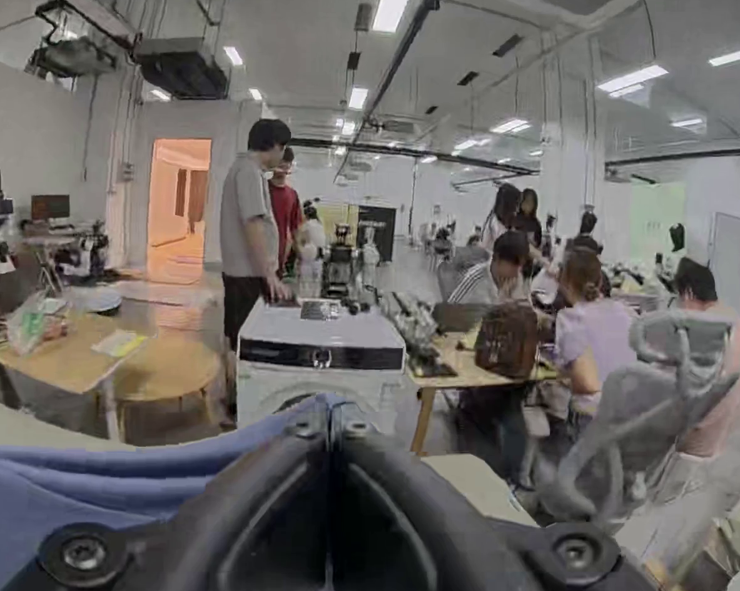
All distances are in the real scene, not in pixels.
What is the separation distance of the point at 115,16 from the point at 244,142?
3050mm

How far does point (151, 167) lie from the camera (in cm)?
505.6

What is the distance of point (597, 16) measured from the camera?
2.079 m

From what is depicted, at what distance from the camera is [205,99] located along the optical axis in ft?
16.441

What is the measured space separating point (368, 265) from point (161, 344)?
57.73 inches

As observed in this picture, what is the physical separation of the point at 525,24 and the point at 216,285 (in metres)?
7.175

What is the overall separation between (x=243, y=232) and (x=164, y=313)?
7.826 feet

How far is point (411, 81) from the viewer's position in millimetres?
7093

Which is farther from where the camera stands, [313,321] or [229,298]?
[229,298]

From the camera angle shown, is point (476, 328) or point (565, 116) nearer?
point (476, 328)

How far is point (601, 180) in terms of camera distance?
540.4 cm

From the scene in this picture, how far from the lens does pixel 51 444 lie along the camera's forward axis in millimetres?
706

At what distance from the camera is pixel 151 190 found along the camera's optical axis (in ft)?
16.865

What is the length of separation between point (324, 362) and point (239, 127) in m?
5.457

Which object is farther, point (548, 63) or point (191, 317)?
point (548, 63)

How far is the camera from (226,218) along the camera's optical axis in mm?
1657

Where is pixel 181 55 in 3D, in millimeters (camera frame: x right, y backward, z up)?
(-2497, -3564, 3209)

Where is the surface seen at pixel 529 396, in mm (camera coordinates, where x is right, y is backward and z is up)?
(644, -1326, -414)

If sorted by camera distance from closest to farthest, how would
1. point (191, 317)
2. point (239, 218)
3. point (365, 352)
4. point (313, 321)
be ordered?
point (365, 352) → point (313, 321) → point (239, 218) → point (191, 317)

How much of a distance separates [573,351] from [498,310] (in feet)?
1.083

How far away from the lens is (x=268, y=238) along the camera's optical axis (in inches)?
64.08

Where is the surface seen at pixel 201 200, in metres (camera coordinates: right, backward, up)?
(-2.937, -5.585, 1.627)

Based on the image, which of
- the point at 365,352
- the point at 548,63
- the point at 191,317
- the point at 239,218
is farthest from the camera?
the point at 548,63
